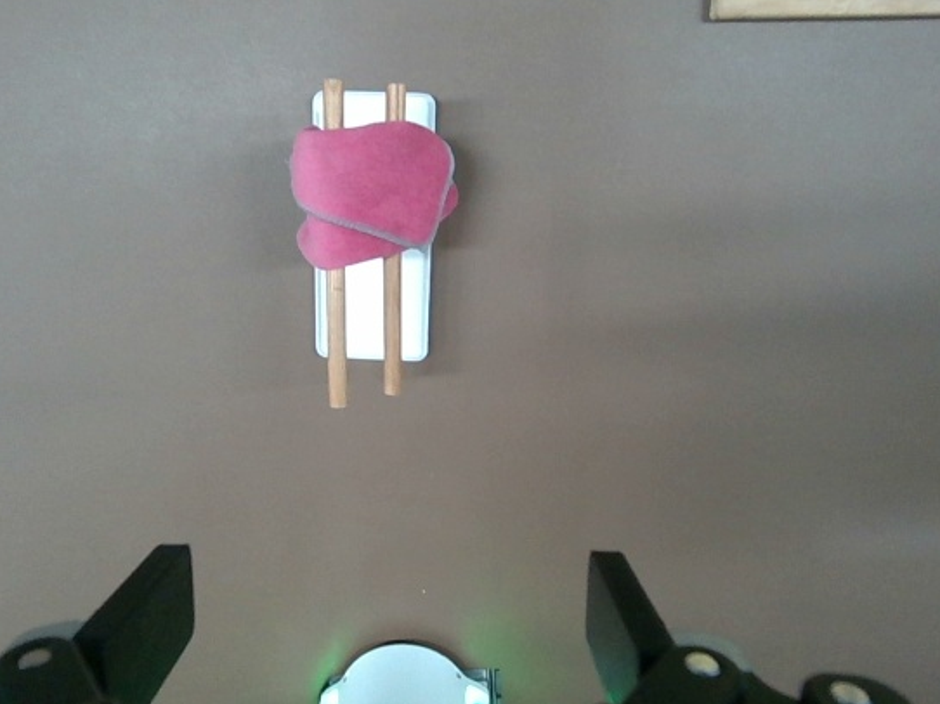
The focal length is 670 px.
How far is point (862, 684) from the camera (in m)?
0.10
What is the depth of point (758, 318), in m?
0.63
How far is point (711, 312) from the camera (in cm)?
62.7
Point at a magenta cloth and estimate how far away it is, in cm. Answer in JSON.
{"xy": [377, 189], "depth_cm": 47.8}
